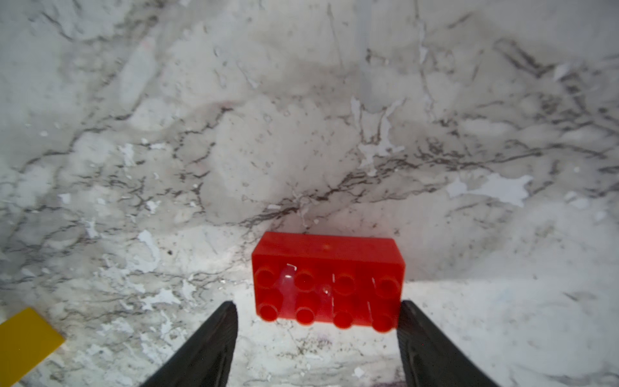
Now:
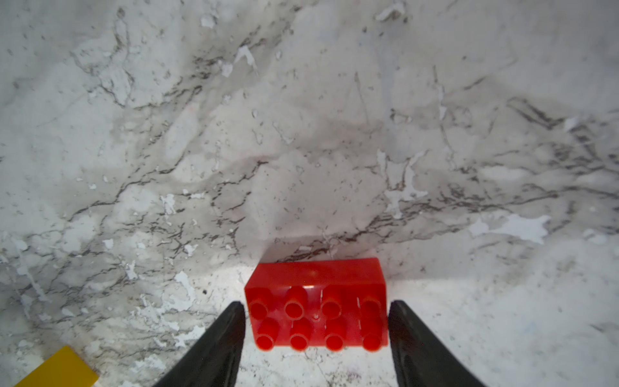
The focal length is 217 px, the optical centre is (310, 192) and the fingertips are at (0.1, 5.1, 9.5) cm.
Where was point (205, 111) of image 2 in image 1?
[162, 47]
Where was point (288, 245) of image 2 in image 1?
[256, 204]
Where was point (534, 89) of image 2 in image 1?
[524, 29]
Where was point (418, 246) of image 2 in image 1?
[393, 207]
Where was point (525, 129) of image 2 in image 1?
[512, 77]
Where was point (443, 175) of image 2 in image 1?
[422, 128]
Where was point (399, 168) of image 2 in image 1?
[374, 119]
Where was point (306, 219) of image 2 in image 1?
[274, 175]
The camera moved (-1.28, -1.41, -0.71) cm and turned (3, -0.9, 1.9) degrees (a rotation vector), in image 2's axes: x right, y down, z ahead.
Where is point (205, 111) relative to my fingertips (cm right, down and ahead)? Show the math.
In image 1: (162, 47)
Lens distortion: small
With the camera's turn undone = (162, 47) rotated by (-3, 0.9, -1.9) degrees = (167, 69)
Disparity in y = 69 - 111 = -42 px
Pixels from centre = 69 - 192 = -123 px
Depth = (focal length * move down - pixels from centre * move ahead) / disparity = (217 * (-1.41) - (-123) * (-0.71)) / (-42) = (-305.97 - 87.33) / (-42) = -393.3 / (-42) = 9.4 cm
Right of the camera ~ -4.5 cm
Down from the camera ~ -3.2 cm
Offset = (right, down, depth) - fingertips = (-4.5, -3.2, 9.4) - (0.1, 5.1, 9.5) = (-4.6, -8.3, -0.1) cm
Between the fingers? no
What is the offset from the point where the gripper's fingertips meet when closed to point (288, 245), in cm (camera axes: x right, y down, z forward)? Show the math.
In image 1: (256, 204)
Lens distortion: small
With the camera's turn undone = (256, 204) rotated by (-3, 0.9, -1.9) degrees = (260, 217)
Disparity in x = 260 - 288 = -28 px
Pixels from centre = 260 - 310 = -50 px
Depth = (focal length * move right - pixels from centre * move ahead) / disparity = (217 * (-1.28) - (-50) * (-0.71)) / (-28) = (-277.76 - 35.5) / (-28) = -313.26 / (-28) = 11.2 cm
Right of the camera = (x - centre x) * depth / focal length = (288 - 310) * 11.2 / 217 = -1.1 cm
Down from the camera = (y - centre y) * depth / focal length = (245 - 192) * 11.2 / 217 = 2.7 cm
Offset = (right, down, depth) - fingertips = (-1.1, 2.7, 11.2) - (0.1, 5.1, 9.5) = (-1.2, -2.4, 1.7) cm
Between the fingers? no
